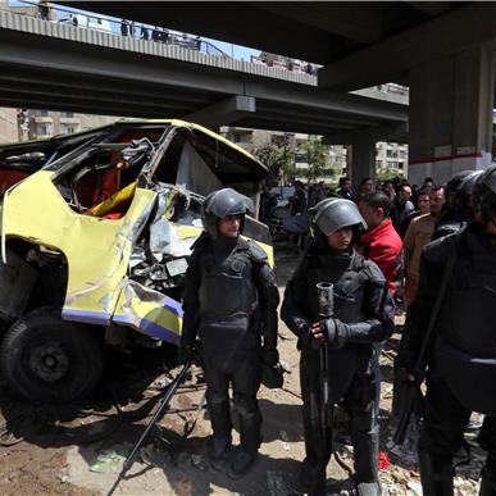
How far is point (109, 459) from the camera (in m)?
2.697
